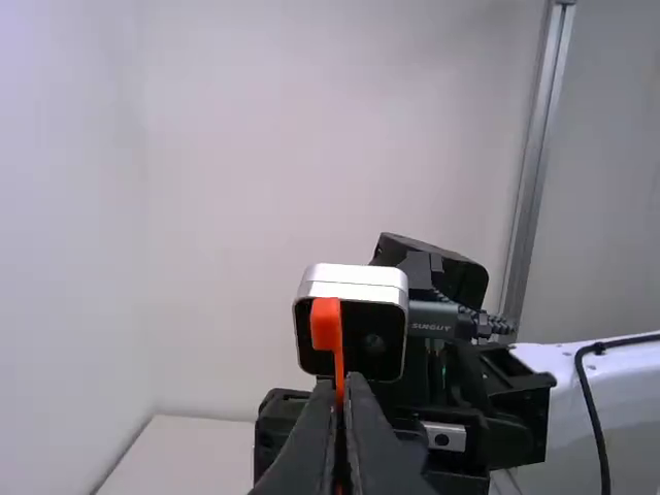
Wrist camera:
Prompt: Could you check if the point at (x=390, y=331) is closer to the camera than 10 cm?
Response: nope

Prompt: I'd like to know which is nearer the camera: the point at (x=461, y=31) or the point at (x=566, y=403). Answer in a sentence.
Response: That's the point at (x=566, y=403).

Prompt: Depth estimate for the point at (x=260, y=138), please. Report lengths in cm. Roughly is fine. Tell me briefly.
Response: Approximately 83 cm.

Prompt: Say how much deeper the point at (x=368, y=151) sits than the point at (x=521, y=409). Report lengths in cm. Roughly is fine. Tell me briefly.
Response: Around 58 cm, I think.

